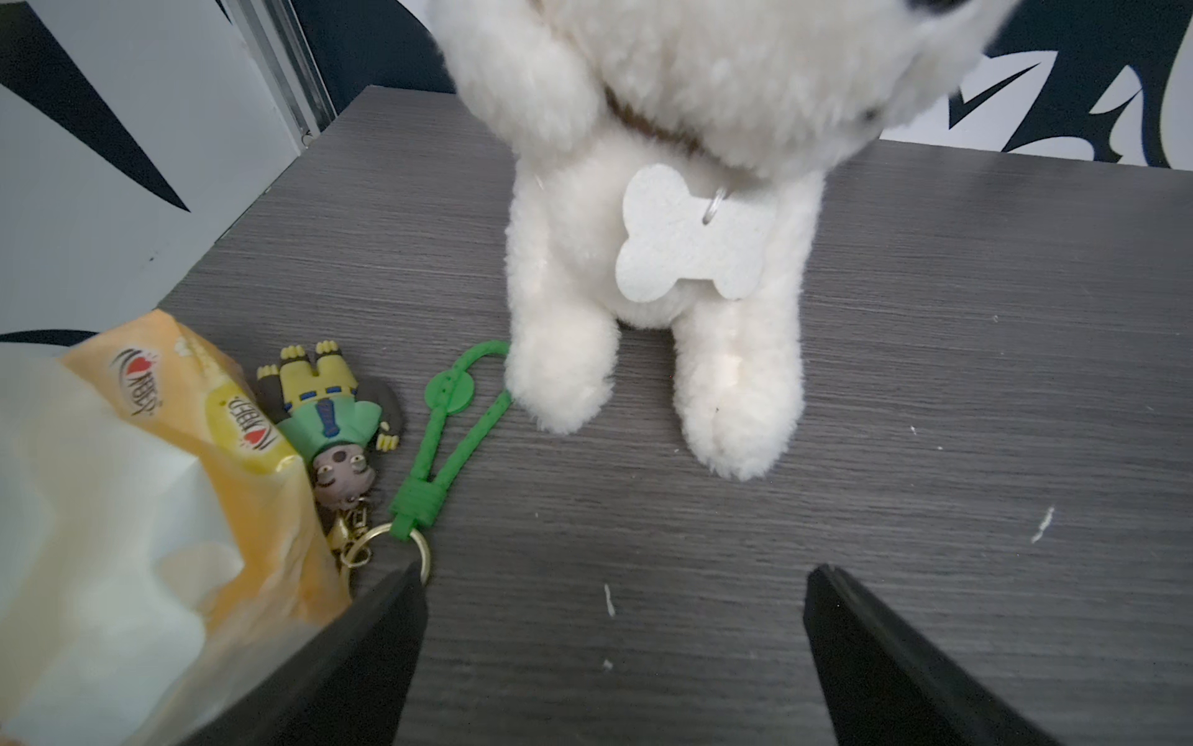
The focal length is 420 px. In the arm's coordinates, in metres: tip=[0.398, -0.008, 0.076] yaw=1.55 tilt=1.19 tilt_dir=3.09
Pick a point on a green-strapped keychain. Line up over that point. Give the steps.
Green-strapped keychain: at (420, 495)
Where the gripper would land: (593, 647)
Offset right in the image ≈ -0.069 m
Offset up in the image ≈ 0.045 m
Image right, in the arm's axes = (cos(yaw), sin(yaw)) = (cos(1.55), sin(1.55)) = (0.021, 1.000)
Image up, in the arm's axes = (-sin(yaw), cos(yaw)) = (-1.000, 0.021)
Move = offset right · image right + offset up · image up = -0.069 · (0.021, 1.000) + 0.045 · (-1.000, 0.021) = (-0.046, -0.068) m
Goal = tip + move = (0.398, -0.008) + (-0.046, -0.068) = (0.352, -0.076) m
Distance to move = √((-0.046)² + (-0.068)²) = 0.082 m
Lined up to begin with (within 0.02 m)? 0.082 ≥ 0.02, so no
